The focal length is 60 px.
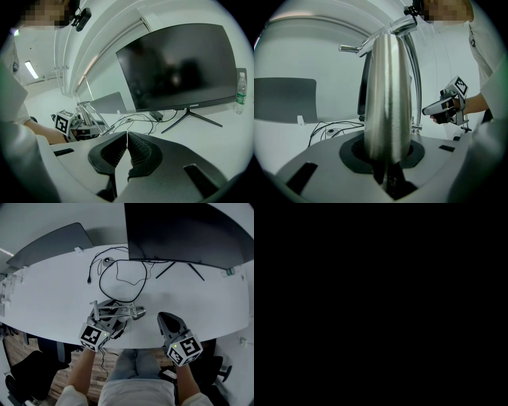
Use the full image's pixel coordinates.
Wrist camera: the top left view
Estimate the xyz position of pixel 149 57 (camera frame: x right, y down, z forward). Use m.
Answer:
(0.091, -0.184, 0.210)

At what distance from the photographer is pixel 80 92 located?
2.058m

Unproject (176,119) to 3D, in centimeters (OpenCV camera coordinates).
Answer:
(29.1, 11.0, 29.0)

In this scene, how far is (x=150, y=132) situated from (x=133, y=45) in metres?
0.441

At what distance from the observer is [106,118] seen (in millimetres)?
689

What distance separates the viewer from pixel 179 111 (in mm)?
336

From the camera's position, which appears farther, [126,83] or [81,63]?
[81,63]

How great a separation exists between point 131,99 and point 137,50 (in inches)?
24.92

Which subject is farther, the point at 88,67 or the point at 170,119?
the point at 88,67

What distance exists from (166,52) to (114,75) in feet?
2.641

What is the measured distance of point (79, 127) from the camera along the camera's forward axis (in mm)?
170

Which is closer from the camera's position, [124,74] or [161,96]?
[161,96]

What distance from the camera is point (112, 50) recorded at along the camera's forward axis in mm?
725

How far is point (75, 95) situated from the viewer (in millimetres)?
2516

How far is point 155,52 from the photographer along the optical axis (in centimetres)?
19.0

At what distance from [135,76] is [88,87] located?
62.88 inches

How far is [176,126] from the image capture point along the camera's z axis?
0.808 ft

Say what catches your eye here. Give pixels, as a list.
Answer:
- bottle (240, 92)
